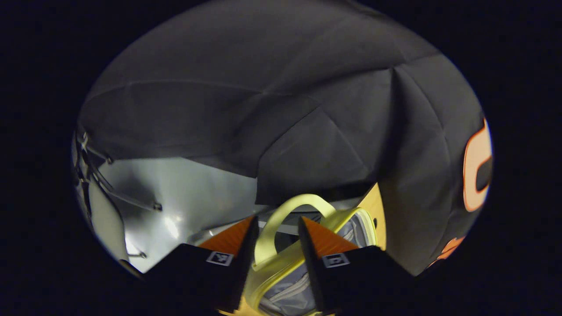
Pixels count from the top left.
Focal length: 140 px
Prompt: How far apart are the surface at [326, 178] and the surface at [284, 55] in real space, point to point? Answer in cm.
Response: ~59.5 centimetres

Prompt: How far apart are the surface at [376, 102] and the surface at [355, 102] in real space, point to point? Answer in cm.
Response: ~8.1 centimetres

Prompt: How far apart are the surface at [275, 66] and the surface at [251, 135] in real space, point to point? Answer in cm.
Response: ~39.1 centimetres

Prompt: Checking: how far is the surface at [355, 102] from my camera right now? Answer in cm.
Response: Depth: 42.0 centimetres.

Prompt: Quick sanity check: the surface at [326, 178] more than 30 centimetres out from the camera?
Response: Yes

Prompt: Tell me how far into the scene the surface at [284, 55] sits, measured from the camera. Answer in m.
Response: Around 0.226 metres.

